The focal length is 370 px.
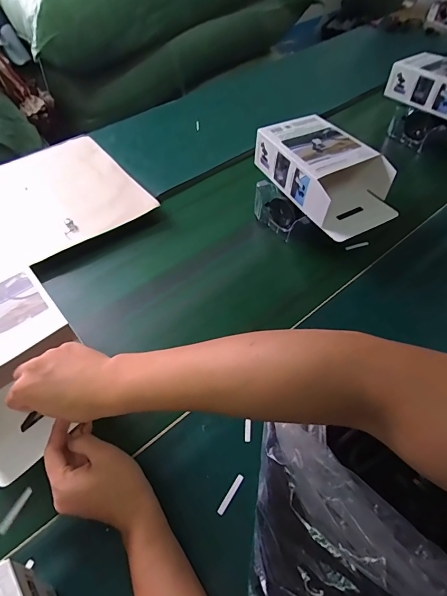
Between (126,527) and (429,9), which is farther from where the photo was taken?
(429,9)

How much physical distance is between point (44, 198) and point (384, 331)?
0.72 meters

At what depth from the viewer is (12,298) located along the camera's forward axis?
43.4 centimetres

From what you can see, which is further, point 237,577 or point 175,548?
point 237,577

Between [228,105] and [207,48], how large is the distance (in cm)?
96.2

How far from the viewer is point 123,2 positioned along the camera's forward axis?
131.4 cm

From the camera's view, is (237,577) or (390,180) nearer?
(237,577)

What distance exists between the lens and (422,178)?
0.88 metres

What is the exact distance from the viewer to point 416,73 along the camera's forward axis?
0.83 m

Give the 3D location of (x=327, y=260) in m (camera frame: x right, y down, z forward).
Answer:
(0.187, -0.068, 0.660)

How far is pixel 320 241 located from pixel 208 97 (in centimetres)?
64.1

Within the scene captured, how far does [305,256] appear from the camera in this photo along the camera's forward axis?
26.41 inches

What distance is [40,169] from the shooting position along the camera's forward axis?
2.691 ft

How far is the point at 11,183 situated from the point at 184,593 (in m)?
0.81

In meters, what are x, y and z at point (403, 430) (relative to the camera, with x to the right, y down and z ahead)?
(0.112, 0.082, 0.227)

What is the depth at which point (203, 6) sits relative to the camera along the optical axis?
1580 mm

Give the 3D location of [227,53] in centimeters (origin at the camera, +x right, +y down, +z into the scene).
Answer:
(2.0, -121.1, 182.4)

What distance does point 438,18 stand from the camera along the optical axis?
1.36 m

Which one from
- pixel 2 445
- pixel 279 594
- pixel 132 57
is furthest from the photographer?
pixel 132 57

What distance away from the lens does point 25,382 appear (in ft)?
1.11

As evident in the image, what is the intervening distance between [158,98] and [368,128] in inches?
47.59

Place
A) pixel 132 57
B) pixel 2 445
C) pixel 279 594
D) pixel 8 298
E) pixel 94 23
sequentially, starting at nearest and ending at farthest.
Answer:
pixel 279 594 < pixel 2 445 < pixel 8 298 < pixel 94 23 < pixel 132 57

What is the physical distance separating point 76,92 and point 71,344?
1.53 meters
